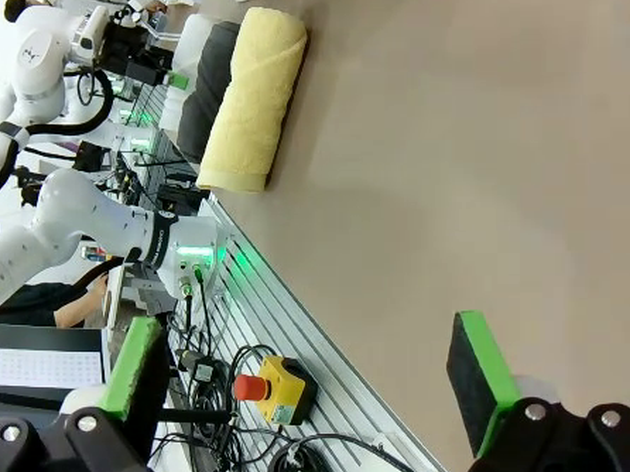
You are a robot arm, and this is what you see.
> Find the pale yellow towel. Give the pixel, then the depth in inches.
(x=250, y=99), 22.0 inches
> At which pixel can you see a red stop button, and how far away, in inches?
(x=260, y=382), 26.4 inches
